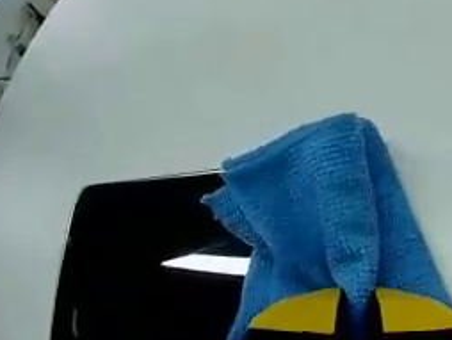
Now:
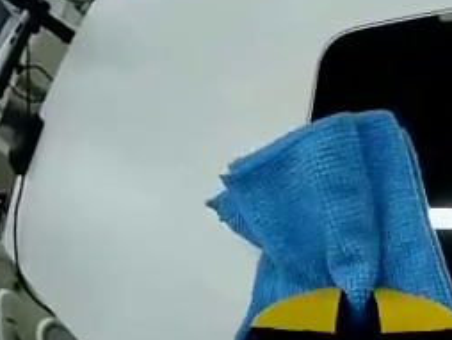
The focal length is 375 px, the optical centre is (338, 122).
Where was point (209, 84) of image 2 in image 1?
[38, 202]
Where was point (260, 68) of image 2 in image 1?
[57, 198]
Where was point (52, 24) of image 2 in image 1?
out of view
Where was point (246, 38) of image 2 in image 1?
[57, 169]
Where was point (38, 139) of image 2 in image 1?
out of view
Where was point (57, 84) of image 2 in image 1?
out of view
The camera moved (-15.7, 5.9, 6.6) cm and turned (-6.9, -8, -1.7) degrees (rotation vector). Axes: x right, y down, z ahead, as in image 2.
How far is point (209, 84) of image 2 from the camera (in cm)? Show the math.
In image 1: (38, 202)
Lens distortion: too large to triangulate
Depth by eye ≈ 24.1 cm
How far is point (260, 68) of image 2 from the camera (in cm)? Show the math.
In image 1: (57, 198)
Lens distortion: too large to triangulate
Depth by eye ≈ 22.1 cm
